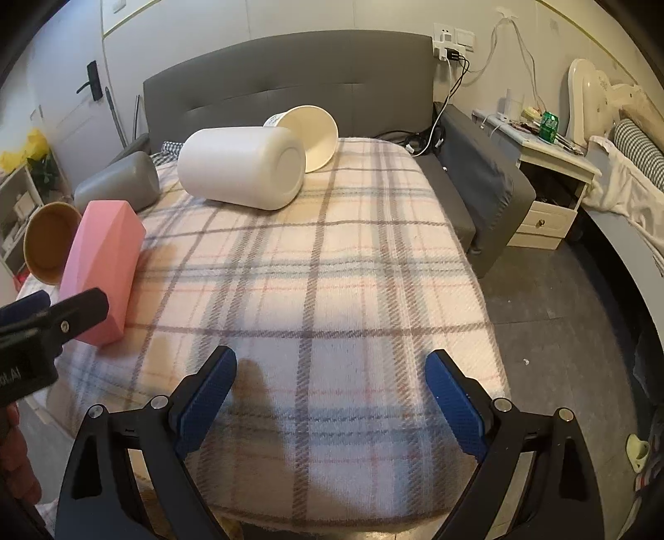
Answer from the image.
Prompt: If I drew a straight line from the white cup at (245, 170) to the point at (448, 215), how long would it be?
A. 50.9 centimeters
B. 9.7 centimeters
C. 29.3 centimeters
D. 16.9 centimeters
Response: A

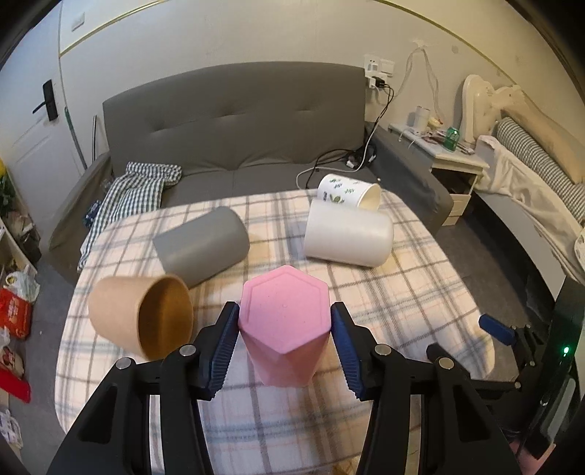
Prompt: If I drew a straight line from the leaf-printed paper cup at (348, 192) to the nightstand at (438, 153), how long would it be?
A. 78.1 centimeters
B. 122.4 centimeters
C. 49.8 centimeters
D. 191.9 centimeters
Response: A

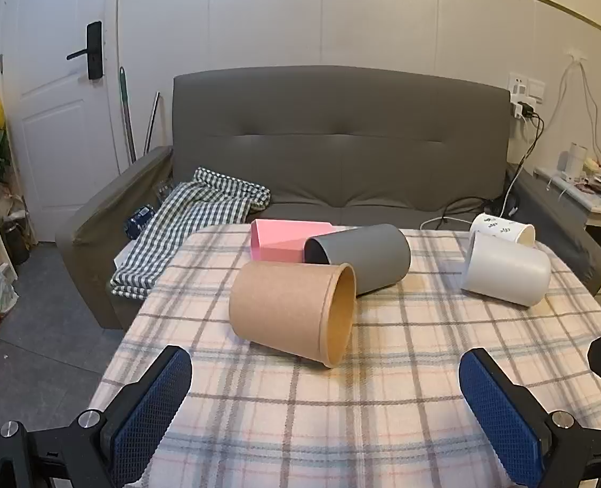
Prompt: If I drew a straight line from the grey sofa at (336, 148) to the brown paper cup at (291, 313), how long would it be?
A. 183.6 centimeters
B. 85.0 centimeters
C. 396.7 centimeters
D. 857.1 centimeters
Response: B

